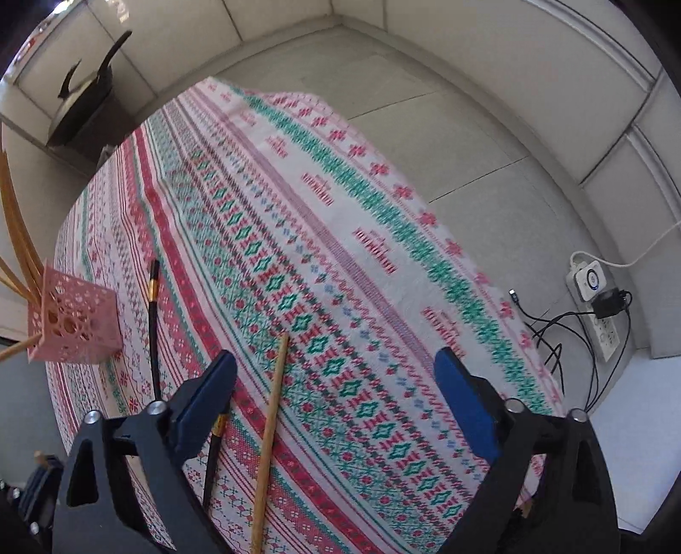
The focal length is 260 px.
[INFO] the point at <250, 367> z distance from camera (millimeters): 172
[INFO] Euclidean distance the point at <352, 498> to the point at <250, 367> (millimeters): 121
[INFO] the point at <276, 416> to the point at <456, 432> dist (millimeters): 121
[INFO] the point at <276, 416> z distance from camera (millimeters): 159
[INFO] camera depth of the point at <456, 432> (millimeters): 138
